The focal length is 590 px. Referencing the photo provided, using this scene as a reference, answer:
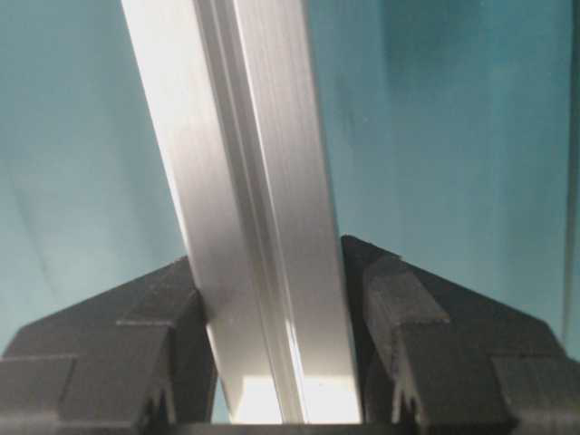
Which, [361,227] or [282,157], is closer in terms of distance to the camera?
[282,157]

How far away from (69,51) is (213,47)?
24.7cm

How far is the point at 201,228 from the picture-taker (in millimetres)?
117

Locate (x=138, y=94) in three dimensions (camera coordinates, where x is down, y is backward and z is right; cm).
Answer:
(-7.4, -33.1, -8.3)

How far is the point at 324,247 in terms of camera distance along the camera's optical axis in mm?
118

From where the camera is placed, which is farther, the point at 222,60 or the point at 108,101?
the point at 108,101

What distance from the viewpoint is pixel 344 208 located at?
35.8cm

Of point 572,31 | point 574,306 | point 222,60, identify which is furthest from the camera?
point 574,306

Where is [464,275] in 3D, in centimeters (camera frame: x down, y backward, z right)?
(3.1, -37.7, 11.4)

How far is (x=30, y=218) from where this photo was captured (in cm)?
36.3

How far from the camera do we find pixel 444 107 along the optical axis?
12.95 inches

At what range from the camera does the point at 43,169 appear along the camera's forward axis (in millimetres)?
349

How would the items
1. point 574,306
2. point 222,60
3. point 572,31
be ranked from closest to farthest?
point 222,60 → point 572,31 → point 574,306

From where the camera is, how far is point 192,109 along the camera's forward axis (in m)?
0.109

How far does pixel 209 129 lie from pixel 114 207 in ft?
0.878

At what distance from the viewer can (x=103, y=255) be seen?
37.6 cm

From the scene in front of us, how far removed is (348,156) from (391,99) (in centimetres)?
4.0

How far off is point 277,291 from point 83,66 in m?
0.250

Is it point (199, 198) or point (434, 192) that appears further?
point (434, 192)

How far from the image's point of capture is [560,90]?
1.057 ft

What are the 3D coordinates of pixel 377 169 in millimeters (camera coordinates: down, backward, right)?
(-33, -346, 53)

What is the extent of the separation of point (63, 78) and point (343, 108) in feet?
0.512

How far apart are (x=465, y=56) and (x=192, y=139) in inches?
9.69
